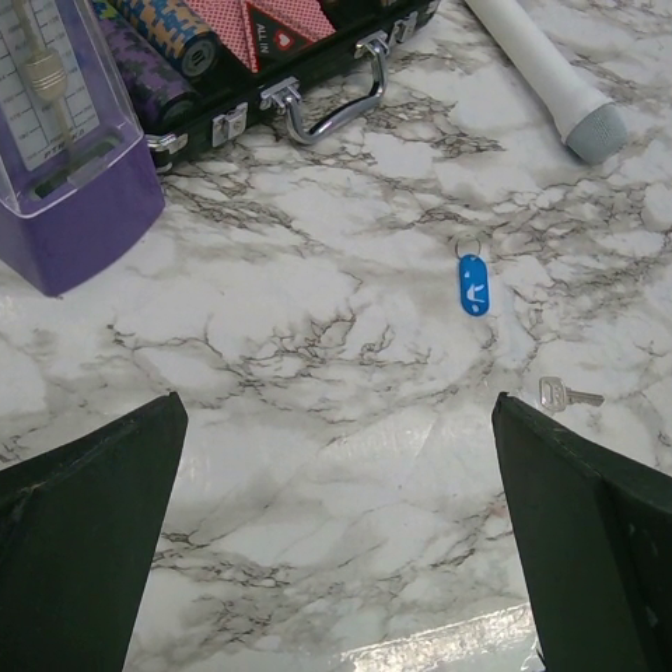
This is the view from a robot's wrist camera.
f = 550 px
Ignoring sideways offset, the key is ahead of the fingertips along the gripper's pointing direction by 5.5 inches.
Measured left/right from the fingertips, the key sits 6.1 inches to the right.
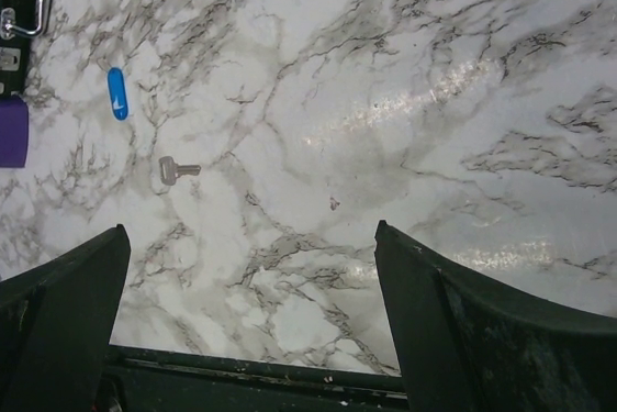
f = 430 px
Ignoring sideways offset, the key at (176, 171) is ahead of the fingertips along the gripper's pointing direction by 6.4 inches.
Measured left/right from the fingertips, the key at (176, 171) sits 2.8 inches to the left.
